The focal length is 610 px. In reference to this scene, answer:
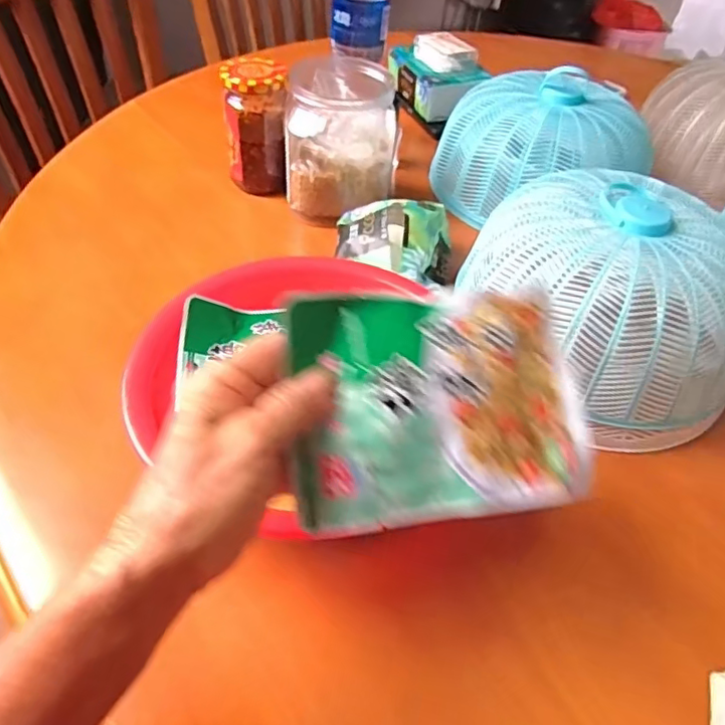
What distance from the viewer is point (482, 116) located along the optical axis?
0.635 metres

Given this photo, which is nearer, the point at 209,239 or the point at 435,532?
the point at 435,532

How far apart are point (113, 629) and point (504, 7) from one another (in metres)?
2.633

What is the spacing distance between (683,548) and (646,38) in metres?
2.419

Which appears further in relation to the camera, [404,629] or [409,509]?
[404,629]

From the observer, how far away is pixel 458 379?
0.970 ft

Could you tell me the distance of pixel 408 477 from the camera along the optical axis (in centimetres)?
29.0

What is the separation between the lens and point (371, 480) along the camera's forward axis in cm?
28.5

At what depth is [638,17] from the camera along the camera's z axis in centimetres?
226.9

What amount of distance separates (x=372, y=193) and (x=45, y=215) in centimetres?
32.5

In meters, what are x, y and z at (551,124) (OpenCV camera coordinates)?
(0.188, -0.237, 0.604)

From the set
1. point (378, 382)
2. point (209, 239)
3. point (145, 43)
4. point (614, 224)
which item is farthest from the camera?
point (145, 43)

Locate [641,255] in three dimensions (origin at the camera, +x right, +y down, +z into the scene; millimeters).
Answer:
(195, -75, 426)

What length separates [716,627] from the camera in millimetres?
374

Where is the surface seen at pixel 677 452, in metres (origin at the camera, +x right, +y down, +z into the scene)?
(0.241, 0.069, 0.464)

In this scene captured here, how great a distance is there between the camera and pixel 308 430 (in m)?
0.284

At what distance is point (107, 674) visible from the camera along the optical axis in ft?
0.794

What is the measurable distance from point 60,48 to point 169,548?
1.027 metres

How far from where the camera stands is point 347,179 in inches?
23.55

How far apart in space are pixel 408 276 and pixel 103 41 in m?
0.830

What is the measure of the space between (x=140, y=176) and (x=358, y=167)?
0.260 meters

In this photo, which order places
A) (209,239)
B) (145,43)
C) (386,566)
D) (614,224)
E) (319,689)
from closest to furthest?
1. (319,689)
2. (386,566)
3. (614,224)
4. (209,239)
5. (145,43)

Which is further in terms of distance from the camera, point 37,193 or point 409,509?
point 37,193
